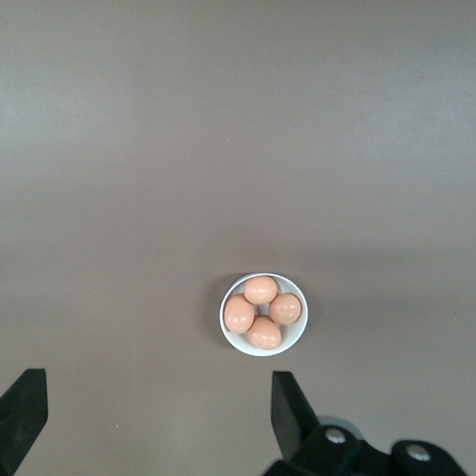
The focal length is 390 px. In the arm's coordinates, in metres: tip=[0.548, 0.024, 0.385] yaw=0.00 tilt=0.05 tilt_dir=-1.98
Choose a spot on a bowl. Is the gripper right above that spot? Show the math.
Bowl: pixel (263, 314)
Spot straight below the gripper: (183, 236)
Offset right in the picture ≈ 0.112 m
Offset up in the picture ≈ -0.110 m
Picture right, in the arm's axes = (cos(yaw), sin(yaw)) = (cos(0.00), sin(0.00)) = (1.000, 0.000)
Picture up, in the arm's axes = (-sin(yaw), cos(yaw)) = (0.000, 1.000)
Move = offset right × picture right + offset up × picture up = 0.112 × (1.000, 0.000) + (-0.110) × (0.000, 1.000) = (0.112, -0.110) m
Goal = tip + move = (0.548, 0.024) + (0.112, -0.110) = (0.660, -0.086) m
Distance to move = √(0.112² + (-0.110)²) = 0.157 m
Lined up (within 0.02 m)? 0.157 ≥ 0.02, so no
